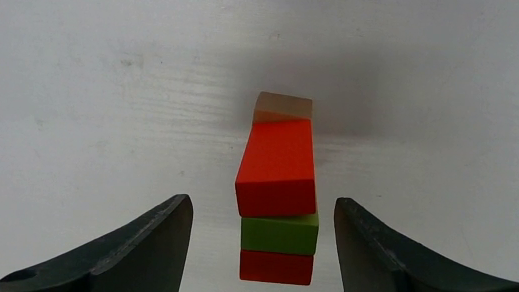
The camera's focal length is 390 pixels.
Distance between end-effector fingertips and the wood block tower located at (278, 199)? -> approx 29 mm
